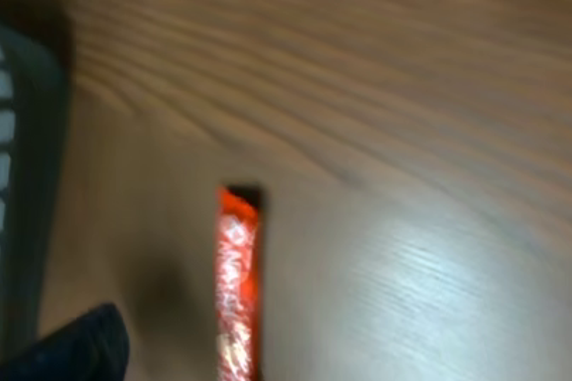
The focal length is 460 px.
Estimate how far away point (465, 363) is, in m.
0.238
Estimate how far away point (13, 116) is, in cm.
29.7
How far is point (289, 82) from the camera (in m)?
0.257
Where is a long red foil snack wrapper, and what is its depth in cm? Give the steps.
Location: (239, 214)
Endpoints: (215, 301), (259, 301)
Apparent size = 259 - 215 = 44 px
True size: about 2.8 cm
Depth = focal length * true size / apparent size = 460 * 2.8 / 44 = 29.3 cm
